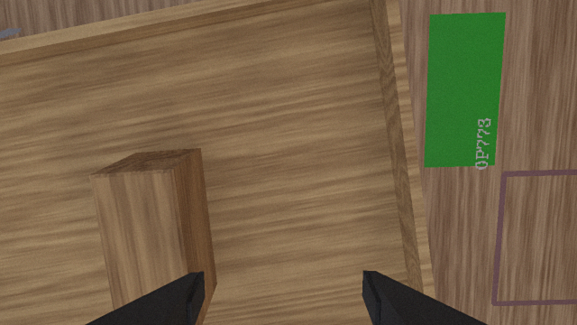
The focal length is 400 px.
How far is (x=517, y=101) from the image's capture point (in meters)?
0.200

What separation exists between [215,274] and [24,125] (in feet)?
0.399

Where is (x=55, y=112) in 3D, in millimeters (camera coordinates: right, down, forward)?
(-115, -25, 199)

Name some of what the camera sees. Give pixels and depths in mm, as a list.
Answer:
- tray (262, 135): 201 mm
- block (154, 223): 158 mm

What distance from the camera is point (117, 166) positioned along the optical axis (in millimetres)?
168

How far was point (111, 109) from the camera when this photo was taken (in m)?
0.199

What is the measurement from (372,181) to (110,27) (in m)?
0.138

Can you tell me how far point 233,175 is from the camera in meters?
0.205

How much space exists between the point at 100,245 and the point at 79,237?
0.011m

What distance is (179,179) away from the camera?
0.531ft

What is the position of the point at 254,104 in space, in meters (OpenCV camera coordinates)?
(-0.017, -0.028, 0.198)

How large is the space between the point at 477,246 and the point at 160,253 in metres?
0.162

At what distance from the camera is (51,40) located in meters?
0.163

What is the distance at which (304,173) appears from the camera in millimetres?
205

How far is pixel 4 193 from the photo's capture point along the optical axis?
0.208 metres

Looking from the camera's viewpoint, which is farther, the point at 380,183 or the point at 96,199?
the point at 380,183

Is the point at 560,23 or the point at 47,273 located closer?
the point at 560,23
